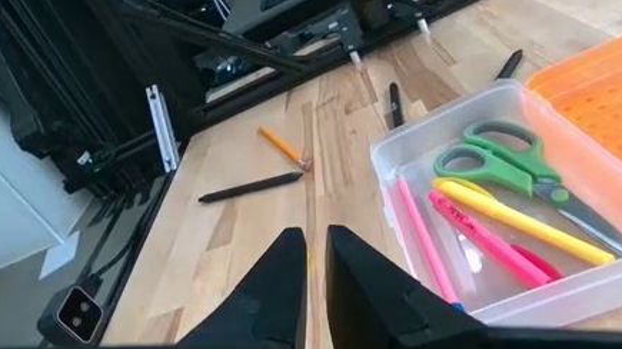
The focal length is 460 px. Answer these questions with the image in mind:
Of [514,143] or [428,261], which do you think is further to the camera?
[514,143]

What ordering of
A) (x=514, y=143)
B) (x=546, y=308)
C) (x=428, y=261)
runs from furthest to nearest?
(x=514, y=143) > (x=428, y=261) > (x=546, y=308)

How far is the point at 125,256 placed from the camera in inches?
21.11

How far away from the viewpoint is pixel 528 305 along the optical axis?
0.780ft

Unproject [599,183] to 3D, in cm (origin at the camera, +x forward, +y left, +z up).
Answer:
(29.9, -17.6, -0.6)

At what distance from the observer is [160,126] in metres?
0.74

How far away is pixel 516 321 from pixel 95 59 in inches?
120.92

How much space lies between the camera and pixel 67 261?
2.88 meters

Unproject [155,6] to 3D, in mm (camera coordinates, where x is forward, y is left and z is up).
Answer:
(729, 254, 274)

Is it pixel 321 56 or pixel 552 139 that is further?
pixel 321 56

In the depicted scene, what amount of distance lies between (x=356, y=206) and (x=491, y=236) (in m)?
0.14

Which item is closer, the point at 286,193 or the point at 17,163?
the point at 286,193

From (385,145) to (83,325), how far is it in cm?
32.3

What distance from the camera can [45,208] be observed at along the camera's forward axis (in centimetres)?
304.9

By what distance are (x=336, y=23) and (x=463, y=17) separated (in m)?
0.26

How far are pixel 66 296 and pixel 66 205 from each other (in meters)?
3.21

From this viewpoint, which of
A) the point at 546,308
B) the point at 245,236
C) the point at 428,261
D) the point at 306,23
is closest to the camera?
the point at 546,308

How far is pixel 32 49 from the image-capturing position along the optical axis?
2625 mm

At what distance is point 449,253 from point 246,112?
506 millimetres

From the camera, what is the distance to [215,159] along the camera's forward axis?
0.66m

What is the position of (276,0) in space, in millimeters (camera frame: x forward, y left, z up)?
(1077, 82, 408)

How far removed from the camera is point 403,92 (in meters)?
0.56

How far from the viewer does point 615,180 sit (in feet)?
0.92
